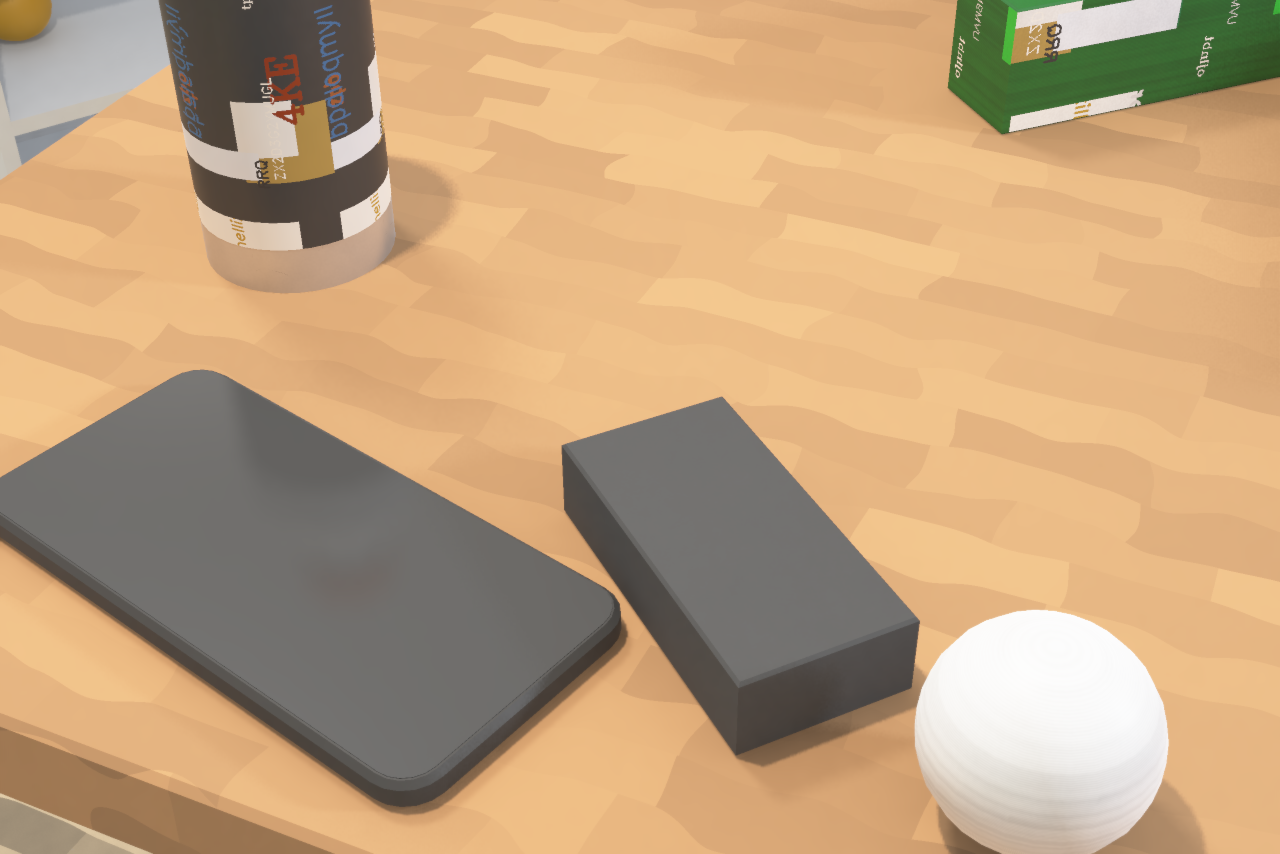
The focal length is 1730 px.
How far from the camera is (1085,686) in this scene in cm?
32.4

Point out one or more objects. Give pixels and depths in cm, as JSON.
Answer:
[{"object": "box", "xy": [738, 573], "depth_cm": 38.5}, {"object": "phone", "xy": [309, 581], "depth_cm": 40.5}]

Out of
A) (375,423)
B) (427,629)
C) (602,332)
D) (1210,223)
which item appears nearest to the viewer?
(427,629)

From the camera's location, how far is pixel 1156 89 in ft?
1.98

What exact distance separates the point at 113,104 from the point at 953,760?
41.6 centimetres

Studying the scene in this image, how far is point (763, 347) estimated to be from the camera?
0.49 metres

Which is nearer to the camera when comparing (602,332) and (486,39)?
(602,332)

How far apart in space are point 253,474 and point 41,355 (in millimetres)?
97

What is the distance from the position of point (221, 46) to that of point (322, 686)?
189 millimetres

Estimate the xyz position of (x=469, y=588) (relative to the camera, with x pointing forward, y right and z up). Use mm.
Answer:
(403, -40, -38)

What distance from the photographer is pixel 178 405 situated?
1.508 feet

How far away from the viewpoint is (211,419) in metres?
0.46

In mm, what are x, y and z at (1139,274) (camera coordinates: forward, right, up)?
(522, 150, 46)

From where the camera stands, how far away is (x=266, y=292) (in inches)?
20.37

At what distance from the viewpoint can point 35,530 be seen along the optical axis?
0.42 m

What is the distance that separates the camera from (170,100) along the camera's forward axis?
616mm

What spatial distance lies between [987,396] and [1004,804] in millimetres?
171

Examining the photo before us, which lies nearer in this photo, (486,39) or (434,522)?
(434,522)
